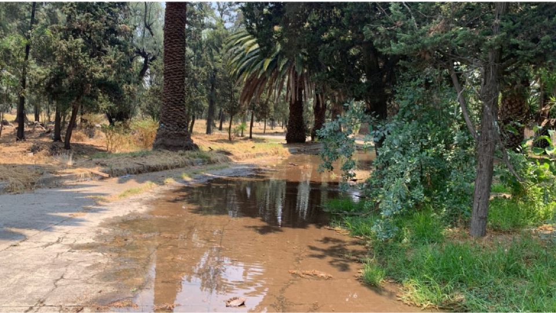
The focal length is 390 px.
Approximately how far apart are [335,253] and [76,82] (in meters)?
14.7

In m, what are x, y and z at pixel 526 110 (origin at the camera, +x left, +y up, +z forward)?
(-9.31, 1.70, 14.43)

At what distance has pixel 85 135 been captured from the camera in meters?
22.5

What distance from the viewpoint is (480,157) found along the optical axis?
550 centimetres

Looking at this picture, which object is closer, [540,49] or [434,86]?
[540,49]

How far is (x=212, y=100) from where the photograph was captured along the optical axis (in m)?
32.2

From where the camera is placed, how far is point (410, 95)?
22.7 ft

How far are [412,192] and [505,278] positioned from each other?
188cm

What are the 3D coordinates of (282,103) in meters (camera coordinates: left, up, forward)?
(-0.54, 6.60, 48.00)

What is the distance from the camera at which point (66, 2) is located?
18.4 metres

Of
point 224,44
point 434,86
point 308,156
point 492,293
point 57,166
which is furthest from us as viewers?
point 224,44

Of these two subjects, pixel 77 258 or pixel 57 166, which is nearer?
pixel 77 258

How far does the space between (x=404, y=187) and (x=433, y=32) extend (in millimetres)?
2256

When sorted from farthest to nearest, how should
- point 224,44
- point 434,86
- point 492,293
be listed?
point 224,44
point 434,86
point 492,293

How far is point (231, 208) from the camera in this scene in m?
8.24

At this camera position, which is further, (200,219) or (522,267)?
(200,219)

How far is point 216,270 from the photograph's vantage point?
15.3ft

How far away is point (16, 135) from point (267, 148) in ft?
48.6

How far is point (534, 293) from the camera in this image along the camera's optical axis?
397cm

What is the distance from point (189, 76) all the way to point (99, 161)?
16768 millimetres

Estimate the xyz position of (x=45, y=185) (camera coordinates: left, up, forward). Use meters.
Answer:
(5.18, -0.64, 8.59)

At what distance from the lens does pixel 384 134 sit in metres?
7.30

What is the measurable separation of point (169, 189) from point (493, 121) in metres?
7.34
